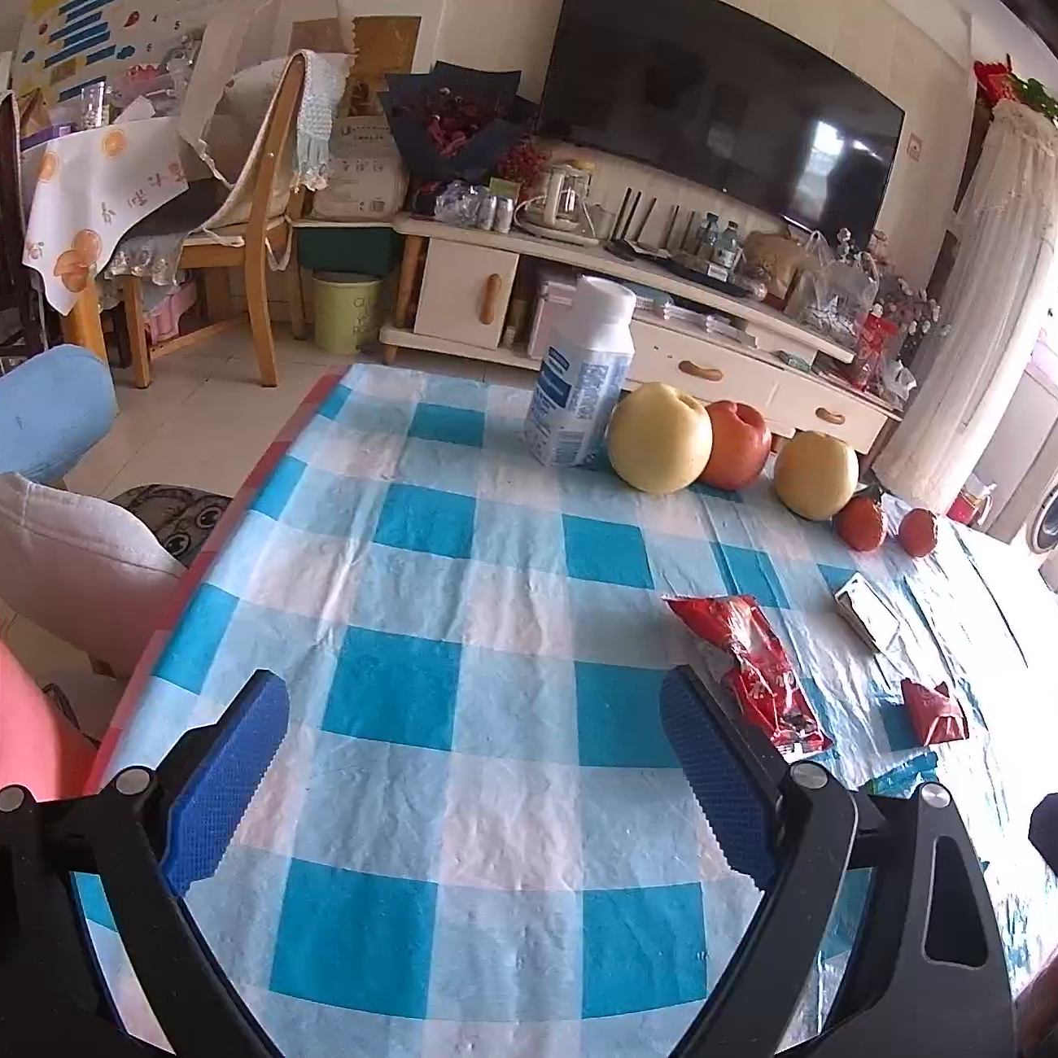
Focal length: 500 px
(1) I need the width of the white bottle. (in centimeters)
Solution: 5.6 cm
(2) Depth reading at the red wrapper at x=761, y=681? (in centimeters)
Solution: 22.0 cm
